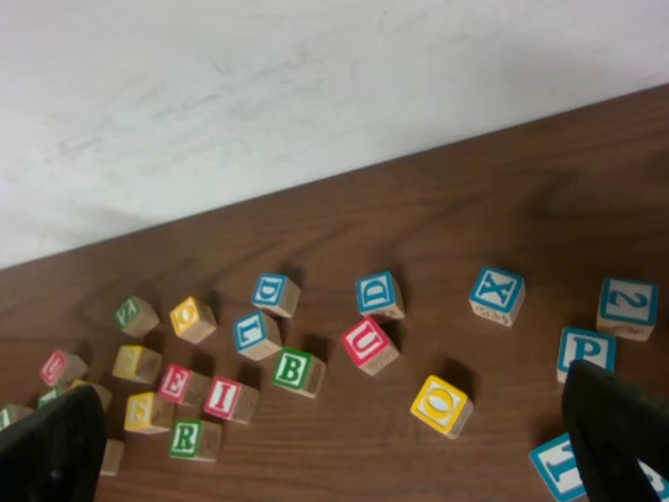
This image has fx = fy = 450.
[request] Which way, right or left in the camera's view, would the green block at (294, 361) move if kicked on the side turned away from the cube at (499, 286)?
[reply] right
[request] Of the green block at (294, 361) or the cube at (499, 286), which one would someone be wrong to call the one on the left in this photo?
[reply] the cube
